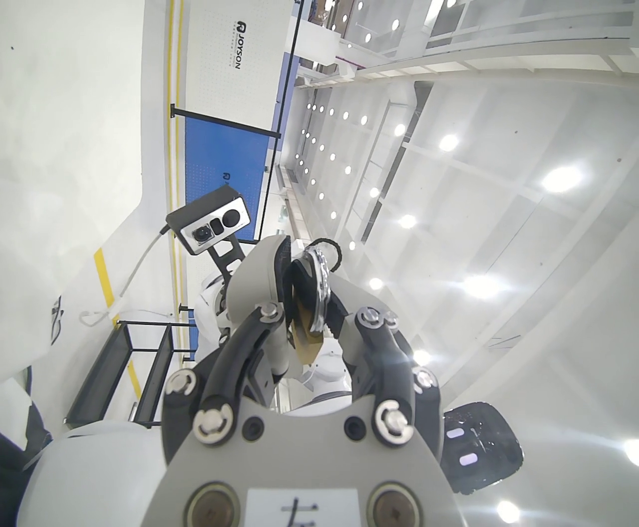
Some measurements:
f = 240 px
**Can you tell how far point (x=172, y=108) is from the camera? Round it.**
242 centimetres

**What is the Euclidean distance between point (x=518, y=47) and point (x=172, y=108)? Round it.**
704 centimetres

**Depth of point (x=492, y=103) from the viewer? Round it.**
605 centimetres

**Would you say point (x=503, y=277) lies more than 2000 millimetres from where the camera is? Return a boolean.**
true

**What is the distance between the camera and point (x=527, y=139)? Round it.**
535 centimetres

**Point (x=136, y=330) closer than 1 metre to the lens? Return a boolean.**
false

